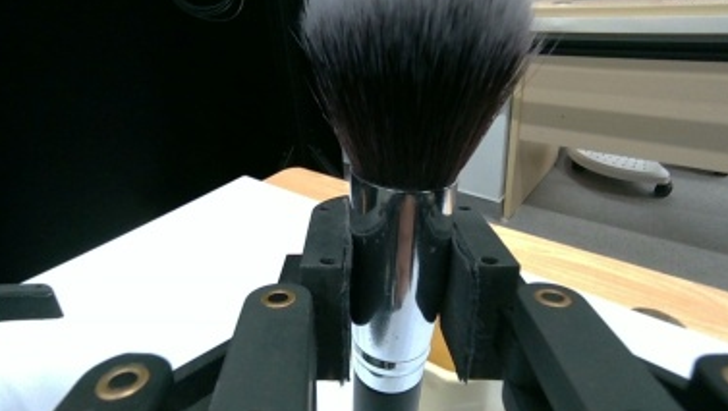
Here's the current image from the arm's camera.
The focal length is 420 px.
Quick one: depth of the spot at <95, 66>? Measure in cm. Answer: In this image, the depth of the spot at <95, 66> is roughly 116.6 cm.
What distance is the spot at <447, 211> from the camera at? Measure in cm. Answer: In this image, the depth of the spot at <447, 211> is roughly 8.4 cm.
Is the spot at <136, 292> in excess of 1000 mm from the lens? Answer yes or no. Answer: No
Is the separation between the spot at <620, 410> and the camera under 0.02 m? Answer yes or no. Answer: No
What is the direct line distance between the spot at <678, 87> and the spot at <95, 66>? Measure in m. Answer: As the crow flies, the spot at <678, 87> to the spot at <95, 66> is 1.585 m.
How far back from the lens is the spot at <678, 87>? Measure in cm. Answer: The spot at <678, 87> is at a depth of 110.4 cm.
